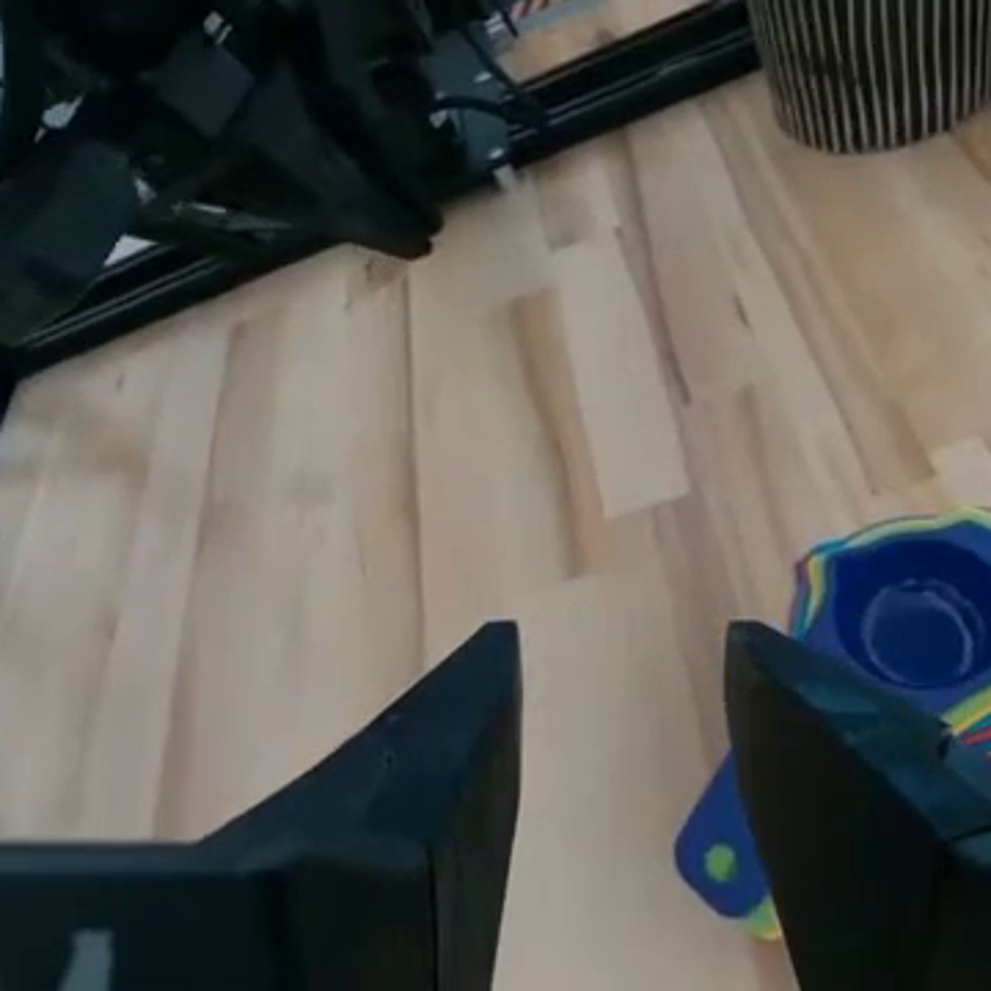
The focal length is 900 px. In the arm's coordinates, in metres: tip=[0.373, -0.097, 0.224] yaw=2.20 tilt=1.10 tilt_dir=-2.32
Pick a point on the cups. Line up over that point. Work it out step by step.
Cups: pixel (940, 631)
Spot straight below the gripper: below the image
Offset right in the image: about 0.054 m
Offset up in the image: about 0.087 m
Image right, in the arm's axes = (cos(yaw), sin(yaw)) = (cos(2.20), sin(2.20)) = (-0.589, 0.808)
Image up, in the arm's axes = (-sin(yaw), cos(yaw)) = (-0.808, -0.589)
Move = offset right * image right + offset up * image up = 0.054 * (-0.589, 0.808) + 0.087 * (-0.808, -0.589) = (-0.102, -0.008) m
Goal = tip + move = (0.373, -0.097) + (-0.102, -0.008) = (0.271, -0.105) m
Distance to move = sqrt((-0.102)^2 + (-0.008)^2) = 0.102 m
Lined up to begin with (within 0.02 m)? 0.102 >= 0.02, so no
